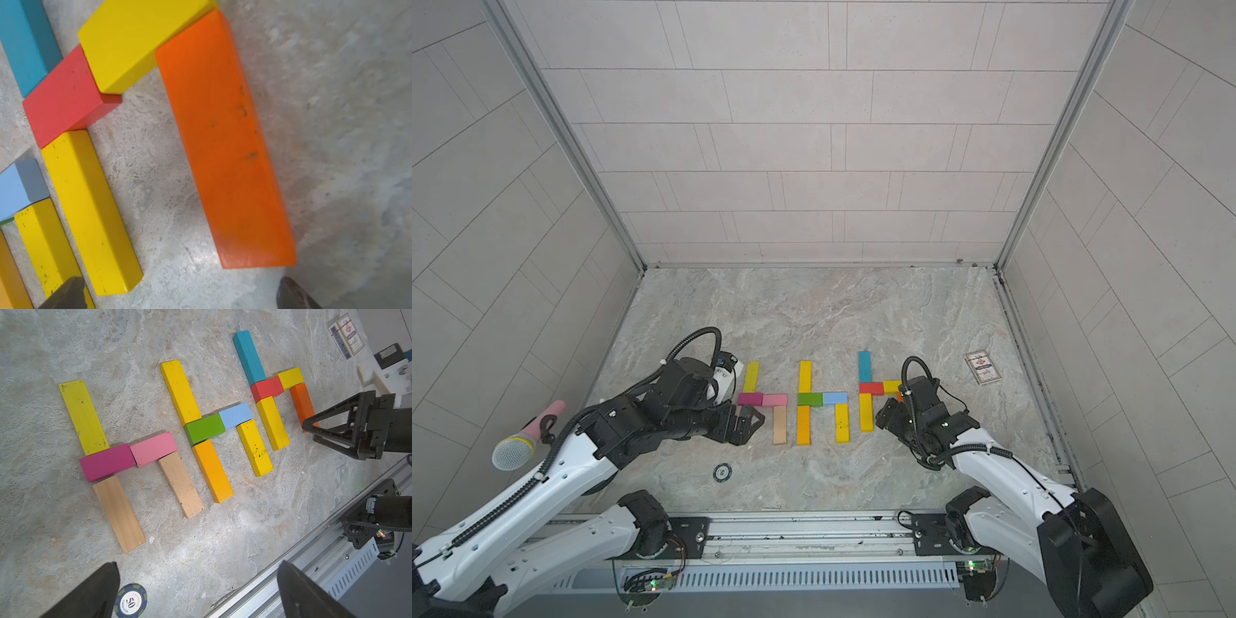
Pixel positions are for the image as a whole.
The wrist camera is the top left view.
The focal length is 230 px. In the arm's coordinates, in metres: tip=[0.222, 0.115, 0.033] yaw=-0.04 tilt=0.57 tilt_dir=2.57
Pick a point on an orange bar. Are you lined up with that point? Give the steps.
Orange bar: at (225, 138)
Going straight down, the gripper lands at: (202, 255)
Gap right in the picture ≈ 0.015 m
Gap up in the picture ≈ 0.058 m
Picture right, in the arm's axes = (cos(yaw), sin(yaw)) = (cos(-0.04), sin(-0.04)) = (0.999, -0.040)
Picture up, in the arm's axes = (-sin(yaw), cos(yaw)) = (0.040, 0.999)
Move = gap right × picture right + gap up × picture up = 0.015 × (0.999, -0.040) + 0.058 × (0.040, 0.999) = (0.017, 0.057) m
New position = tip + move = (0.222, 0.115) + (0.017, 0.057) = (0.239, 0.172) m
Distance to move = √(0.017² + 0.057²) = 0.059 m
Lined up (within 0.02 m)? 0.059 ≥ 0.02, so no
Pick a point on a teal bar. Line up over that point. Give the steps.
Teal bar: at (14, 12)
Going straight down, the gripper lands at: (202, 255)
Gap right in the picture ≈ -0.110 m
Gap up in the picture ≈ 0.118 m
Picture right, in the arm's axes = (cos(yaw), sin(yaw)) = (cos(-0.04), sin(-0.04)) = (0.999, -0.040)
Picture up, in the arm's axes = (-sin(yaw), cos(yaw)) = (0.040, 0.999)
Move = gap right × picture right + gap up × picture up = -0.110 × (0.999, -0.040) + 0.118 × (0.040, 0.999) = (-0.105, 0.122) m
New position = tip + move = (0.222, 0.115) + (-0.105, 0.122) = (0.117, 0.237) m
Distance to move = √((-0.105)² + 0.122²) = 0.161 m
Lined up to begin with (within 0.02 m)? 0.161 ≥ 0.02, so no
